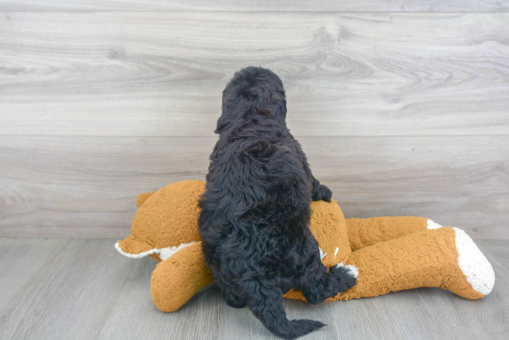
(1) Find the difference in distance from the camera, the spot at pixel <326, 154> versus the spot at pixel <305, 275>. In cm, please. Use a full sentence.
Solution: The additional distance from the camera to the spot at pixel <326, 154>, beyond the spot at pixel <305, 275>, is 27.0 centimeters.
(2) Find the difference in distance from the camera, the spot at pixel <65, 139> versus the brown plush toy at <335, 238>. In cm, please. Use a full sentence.
Solution: The additional distance from the camera to the spot at pixel <65, 139>, beyond the brown plush toy at <335, 238>, is 18.1 centimeters.
(3) Let me know the depth of the spot at pixel <74, 274>. In cm, please. Use a full sentence.
Solution: In this image, the depth of the spot at pixel <74, 274> is roughly 90.5 centimeters.
(4) Give the 3D distance separating the spot at pixel <305, 275> and the brown plush toy at <335, 238>. In cm, please. Use a full sentence.
Solution: The distance of the spot at pixel <305, 275> from the brown plush toy at <335, 238> is about 12.1 centimeters.
(5) How far is the spot at pixel <65, 139> located from the spot at pixel <326, 154> (cm)? Use a full sentence.
Solution: The distance from the spot at pixel <65, 139> to the spot at pixel <326, 154> is 52.0 centimeters.
